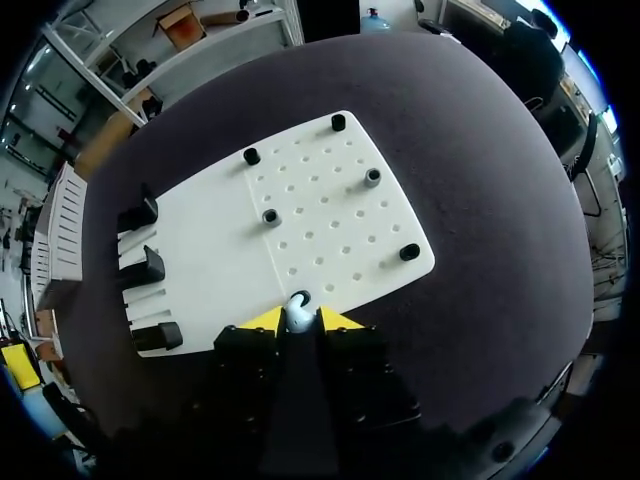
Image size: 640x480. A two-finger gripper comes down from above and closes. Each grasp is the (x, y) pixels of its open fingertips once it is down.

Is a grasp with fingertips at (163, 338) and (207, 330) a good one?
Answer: Yes

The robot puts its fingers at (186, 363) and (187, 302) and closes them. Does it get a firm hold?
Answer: Yes

